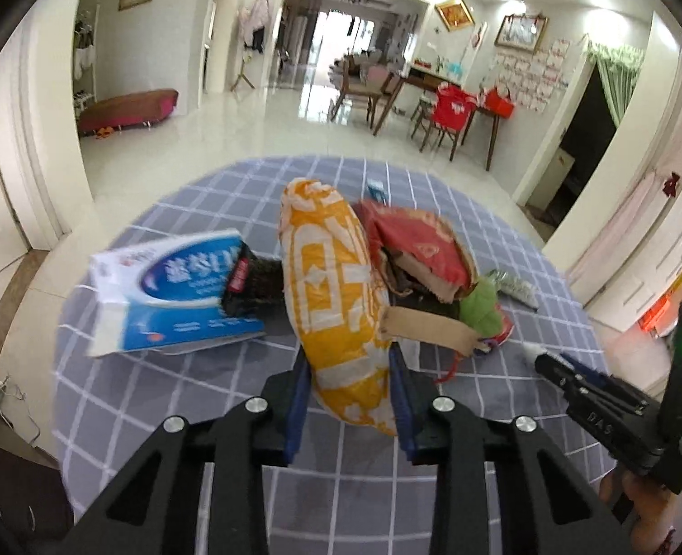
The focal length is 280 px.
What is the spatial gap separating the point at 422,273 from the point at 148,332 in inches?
6.19

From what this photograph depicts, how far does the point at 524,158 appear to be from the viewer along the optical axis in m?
2.056

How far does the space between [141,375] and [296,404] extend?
0.113m

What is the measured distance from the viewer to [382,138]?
246.1 centimetres

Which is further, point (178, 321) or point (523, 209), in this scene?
point (523, 209)

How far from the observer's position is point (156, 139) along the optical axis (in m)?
1.718

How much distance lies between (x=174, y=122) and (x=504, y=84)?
11.463 ft

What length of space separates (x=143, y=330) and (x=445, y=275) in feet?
0.559

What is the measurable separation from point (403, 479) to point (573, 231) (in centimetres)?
182.5

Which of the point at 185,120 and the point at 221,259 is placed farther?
the point at 185,120

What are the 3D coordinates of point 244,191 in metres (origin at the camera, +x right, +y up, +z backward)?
(-0.097, 0.086, -0.259)

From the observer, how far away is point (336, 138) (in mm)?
2189

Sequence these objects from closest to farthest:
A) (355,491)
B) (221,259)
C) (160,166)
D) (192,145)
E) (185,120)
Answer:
(355,491) → (221,259) → (160,166) → (192,145) → (185,120)

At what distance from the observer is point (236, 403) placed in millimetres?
130

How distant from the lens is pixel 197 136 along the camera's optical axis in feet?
5.944

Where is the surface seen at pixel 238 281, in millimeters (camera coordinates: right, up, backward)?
(-63, -3, -162)

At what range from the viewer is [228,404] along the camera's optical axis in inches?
5.07

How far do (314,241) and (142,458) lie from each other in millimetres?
99

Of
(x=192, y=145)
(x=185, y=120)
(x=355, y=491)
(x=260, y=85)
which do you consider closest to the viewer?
(x=355, y=491)

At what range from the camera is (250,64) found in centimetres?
281.0

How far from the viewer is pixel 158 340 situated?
0.130 meters

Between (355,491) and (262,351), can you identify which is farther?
(262,351)

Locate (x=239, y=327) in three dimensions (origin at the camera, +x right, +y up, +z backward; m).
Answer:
(-0.060, -0.029, -0.155)
